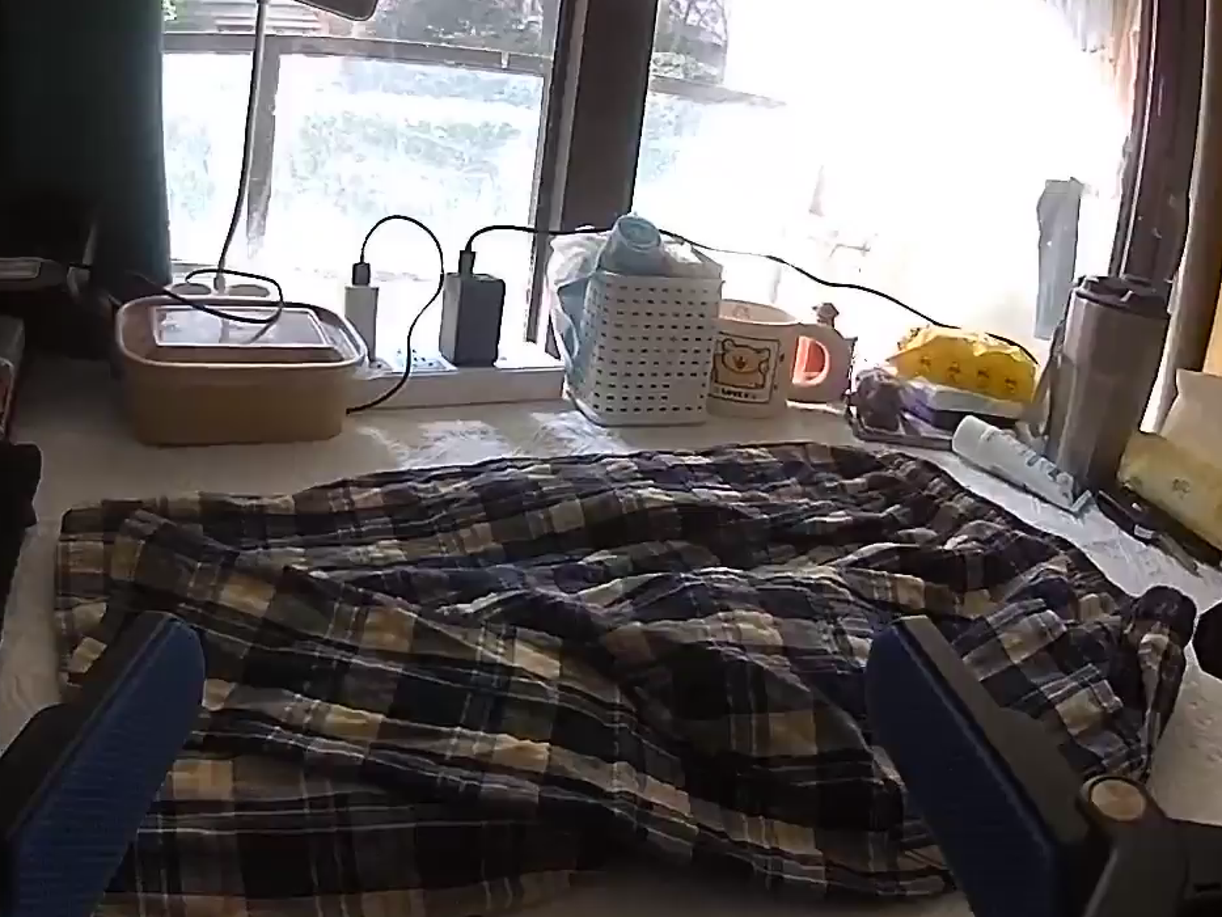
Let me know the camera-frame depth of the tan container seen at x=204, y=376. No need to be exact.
46 centimetres
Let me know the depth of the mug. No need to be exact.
64 centimetres
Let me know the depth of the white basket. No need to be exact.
59 centimetres
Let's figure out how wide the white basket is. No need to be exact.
10 centimetres
